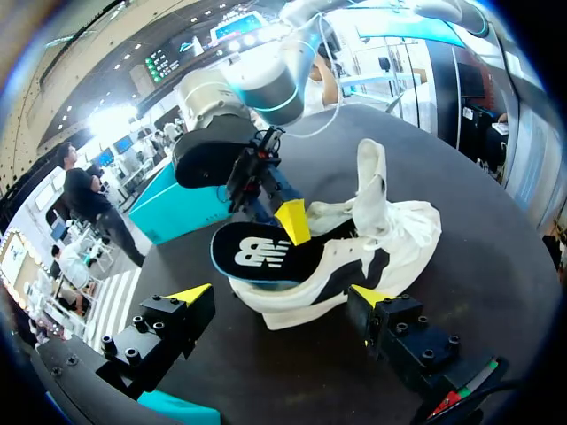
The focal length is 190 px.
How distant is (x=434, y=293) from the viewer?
0.166 meters

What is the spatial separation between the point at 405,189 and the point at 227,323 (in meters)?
0.396

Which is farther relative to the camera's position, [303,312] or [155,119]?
[155,119]

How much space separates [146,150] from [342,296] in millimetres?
6458

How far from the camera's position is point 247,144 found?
18.6cm

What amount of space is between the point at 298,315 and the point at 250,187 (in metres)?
0.163

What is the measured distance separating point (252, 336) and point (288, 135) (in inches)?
28.34

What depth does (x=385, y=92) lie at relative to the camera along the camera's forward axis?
112.46 inches

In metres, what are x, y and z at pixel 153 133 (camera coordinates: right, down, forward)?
(-4.190, -2.745, 4.629)

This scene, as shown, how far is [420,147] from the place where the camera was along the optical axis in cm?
38.0

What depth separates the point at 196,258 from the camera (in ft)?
1.255

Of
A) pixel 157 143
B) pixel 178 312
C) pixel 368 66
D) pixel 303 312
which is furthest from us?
pixel 157 143

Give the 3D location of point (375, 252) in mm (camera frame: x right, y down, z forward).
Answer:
(95, 37, 172)

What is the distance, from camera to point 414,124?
55.47 inches

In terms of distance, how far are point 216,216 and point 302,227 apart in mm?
325

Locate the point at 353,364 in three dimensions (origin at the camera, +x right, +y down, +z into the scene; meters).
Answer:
(0.081, 0.168, 0.153)

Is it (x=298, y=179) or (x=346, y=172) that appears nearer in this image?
(x=346, y=172)

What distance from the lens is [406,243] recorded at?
0.174 metres

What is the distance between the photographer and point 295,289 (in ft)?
0.537

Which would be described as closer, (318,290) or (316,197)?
(318,290)

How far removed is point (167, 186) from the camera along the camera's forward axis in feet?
2.061

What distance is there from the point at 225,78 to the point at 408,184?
38.9 cm

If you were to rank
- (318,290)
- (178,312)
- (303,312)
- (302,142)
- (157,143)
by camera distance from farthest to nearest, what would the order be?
1. (157,143)
2. (302,142)
3. (303,312)
4. (318,290)
5. (178,312)
